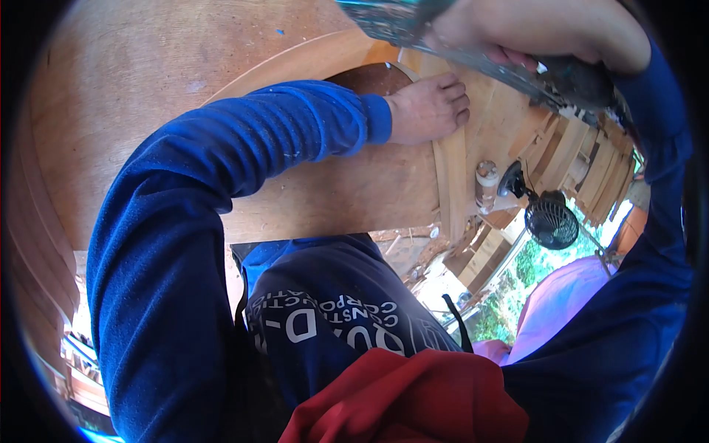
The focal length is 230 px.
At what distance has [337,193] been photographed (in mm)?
375

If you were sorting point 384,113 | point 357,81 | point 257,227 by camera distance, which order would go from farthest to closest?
1. point 257,227
2. point 357,81
3. point 384,113

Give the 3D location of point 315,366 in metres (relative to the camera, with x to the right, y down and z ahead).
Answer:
(-0.027, 0.116, 0.141)

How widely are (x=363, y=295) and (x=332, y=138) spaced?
170 mm

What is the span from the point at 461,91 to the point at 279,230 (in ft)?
1.171

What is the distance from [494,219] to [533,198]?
203.6cm

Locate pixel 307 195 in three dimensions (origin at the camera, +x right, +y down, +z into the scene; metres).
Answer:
(-0.069, -0.027, 0.352)

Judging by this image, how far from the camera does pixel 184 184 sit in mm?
123

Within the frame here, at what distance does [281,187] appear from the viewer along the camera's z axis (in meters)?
0.323

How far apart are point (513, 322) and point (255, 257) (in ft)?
20.561

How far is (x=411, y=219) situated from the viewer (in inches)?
19.56

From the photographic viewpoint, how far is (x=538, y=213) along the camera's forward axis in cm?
50.3

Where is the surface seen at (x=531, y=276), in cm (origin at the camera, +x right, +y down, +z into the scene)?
(563.0, 197.8, 520.7)

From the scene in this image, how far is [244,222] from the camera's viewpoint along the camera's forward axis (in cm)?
33.0

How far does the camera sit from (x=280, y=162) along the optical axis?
0.193m

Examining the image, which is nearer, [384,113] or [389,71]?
[384,113]

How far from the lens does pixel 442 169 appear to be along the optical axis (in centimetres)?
39.8

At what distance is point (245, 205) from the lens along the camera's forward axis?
0.312 metres

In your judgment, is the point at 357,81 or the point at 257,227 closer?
the point at 357,81

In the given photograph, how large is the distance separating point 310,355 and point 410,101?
0.934 ft

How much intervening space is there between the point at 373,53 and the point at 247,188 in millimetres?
195

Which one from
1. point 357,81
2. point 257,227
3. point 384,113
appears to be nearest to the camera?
point 384,113
